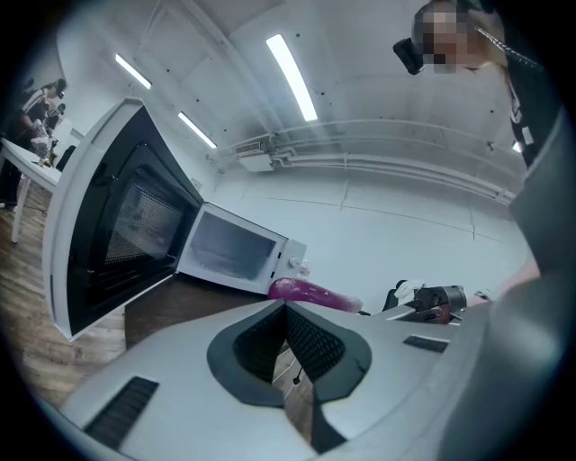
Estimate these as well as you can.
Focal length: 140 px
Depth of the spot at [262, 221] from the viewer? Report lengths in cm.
292.2 cm
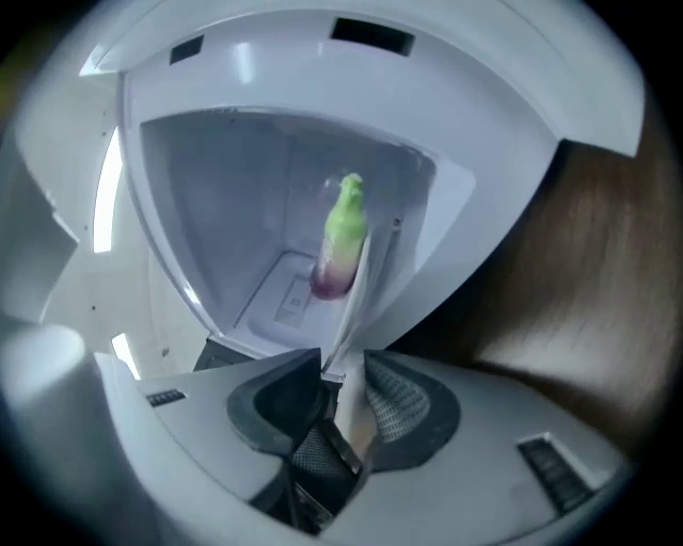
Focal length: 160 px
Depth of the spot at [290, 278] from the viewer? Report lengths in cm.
35.3 cm
